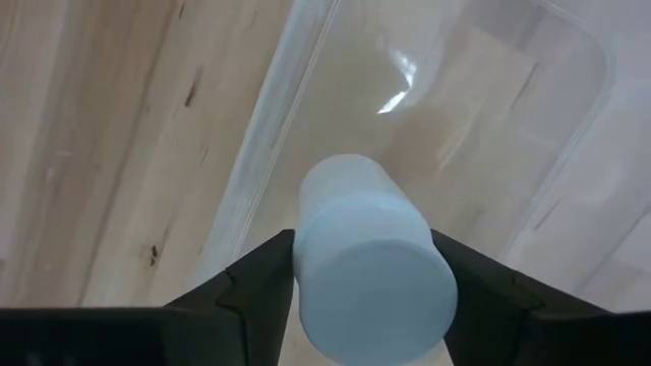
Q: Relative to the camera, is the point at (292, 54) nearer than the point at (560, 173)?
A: Yes.
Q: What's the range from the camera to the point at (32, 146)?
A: 13.2 cm.
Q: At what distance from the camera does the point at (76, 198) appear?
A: 14.0 cm.
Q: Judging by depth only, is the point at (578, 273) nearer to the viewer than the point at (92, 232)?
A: No.
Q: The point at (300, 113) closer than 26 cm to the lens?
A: Yes.
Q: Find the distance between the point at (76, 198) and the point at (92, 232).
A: 1.6 cm.
